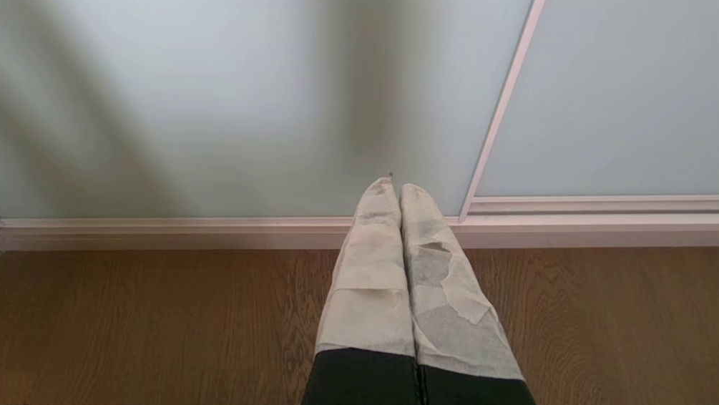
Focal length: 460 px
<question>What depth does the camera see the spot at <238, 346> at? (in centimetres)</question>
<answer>78.4</answer>
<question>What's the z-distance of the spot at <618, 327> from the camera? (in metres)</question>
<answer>0.821</answer>
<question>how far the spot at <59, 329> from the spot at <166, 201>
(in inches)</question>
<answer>11.9</answer>
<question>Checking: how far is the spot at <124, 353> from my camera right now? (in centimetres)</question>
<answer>77.1</answer>
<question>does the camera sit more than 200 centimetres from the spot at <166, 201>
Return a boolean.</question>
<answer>False</answer>
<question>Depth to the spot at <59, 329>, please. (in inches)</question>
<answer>31.2</answer>
